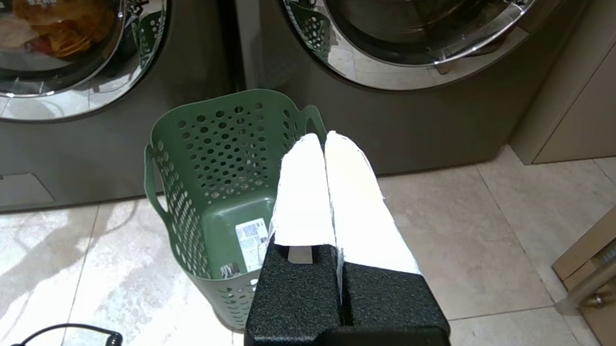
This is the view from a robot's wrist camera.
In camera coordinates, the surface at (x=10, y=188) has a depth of 84.4 cm.
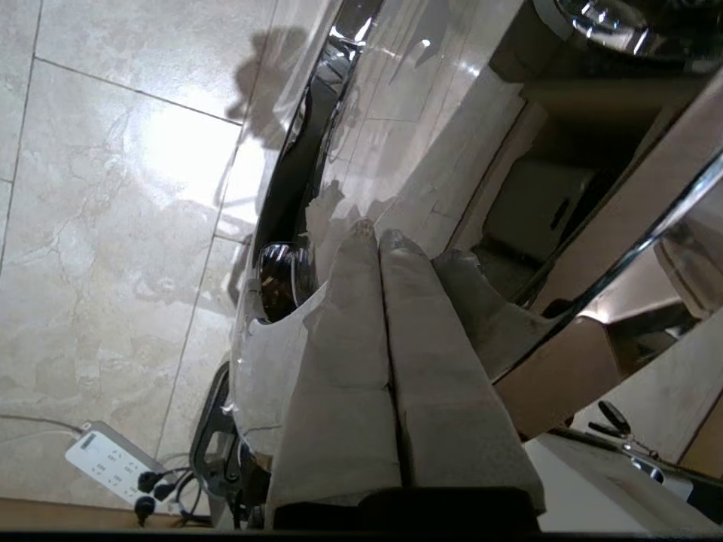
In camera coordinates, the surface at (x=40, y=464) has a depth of 97.3 cm.
